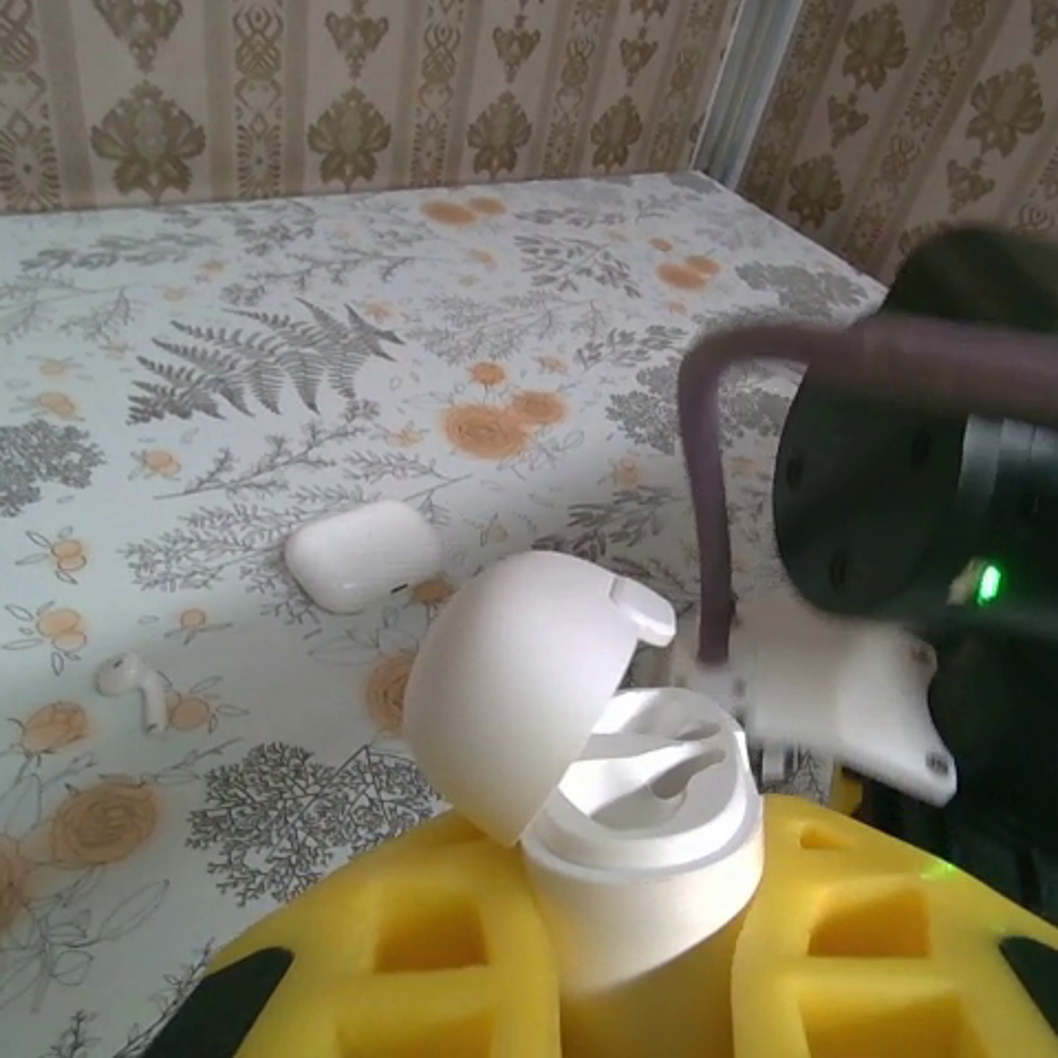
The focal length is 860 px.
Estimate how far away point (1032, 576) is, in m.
0.14
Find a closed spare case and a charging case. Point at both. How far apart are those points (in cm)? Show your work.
Closed spare case: at (358, 556), depth ≈ 33.9 cm
Charging case: at (644, 860), depth ≈ 6.5 cm
Gap in the image plane ≈ 10.9 cm
Depth gap = 33.9 - 6.5 = 27.4 cm
Total distance = √(gap in the image plane² + depth gap²) = √(10.9² + 27.4²) = 29.5 cm
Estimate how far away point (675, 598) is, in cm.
39.8
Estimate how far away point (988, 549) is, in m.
0.13
